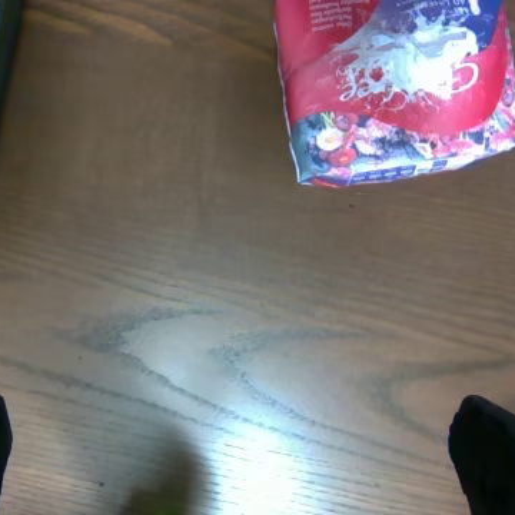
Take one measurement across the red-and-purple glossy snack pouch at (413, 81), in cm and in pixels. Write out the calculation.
Real size ≈ 13.3 cm
Edge pixels: (284, 96), (513, 70)
Size in the image = √((513 - 284)² + (96 - 70)²) = 230 px
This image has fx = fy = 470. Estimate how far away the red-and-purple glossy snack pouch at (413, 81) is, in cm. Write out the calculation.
Distance from the camera = focal length · real size / size in the image = 470 · 13.3 / 230 = 27.2 cm
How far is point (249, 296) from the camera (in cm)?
33.8
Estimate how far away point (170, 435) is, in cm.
34.8
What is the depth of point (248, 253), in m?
0.34
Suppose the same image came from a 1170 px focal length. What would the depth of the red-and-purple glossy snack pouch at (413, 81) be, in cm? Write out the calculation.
Distance from the camera = focal length · real size / size in the image = 1170 · 13.3 / 230 = 67.7 cm
